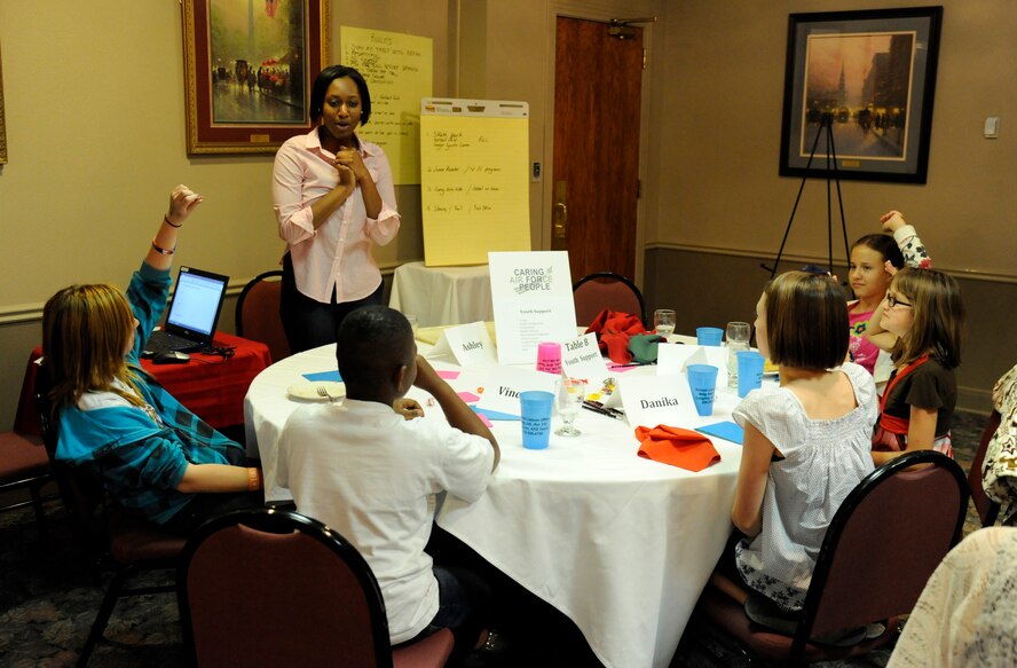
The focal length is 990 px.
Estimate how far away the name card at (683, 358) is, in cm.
298.0
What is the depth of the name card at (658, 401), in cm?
253.1
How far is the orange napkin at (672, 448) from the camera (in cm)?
226.0
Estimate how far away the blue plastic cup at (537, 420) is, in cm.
227.7
